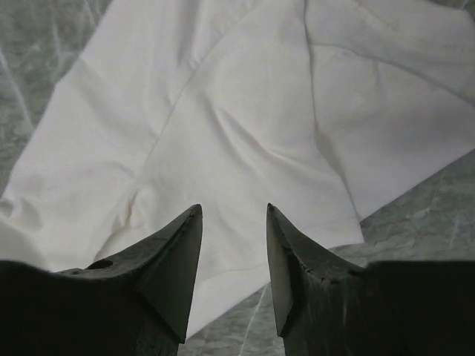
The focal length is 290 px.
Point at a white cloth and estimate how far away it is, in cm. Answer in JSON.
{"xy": [315, 107], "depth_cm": 21.5}
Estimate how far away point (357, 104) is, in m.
0.209
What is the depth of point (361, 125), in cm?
21.2
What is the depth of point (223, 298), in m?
0.286
